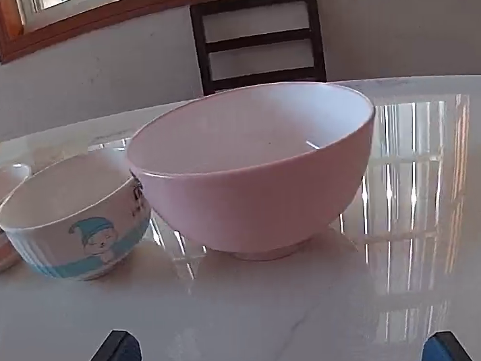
Do you know how wide the pink bowl is? Report lengths in centimetres. Tell me briefly.
12.0cm, roughly.
Where along the depth axis is the pink bowl, counting from the camera? Report lengths in centimetres. Tell me briefly.
I'd estimate 18.2cm.
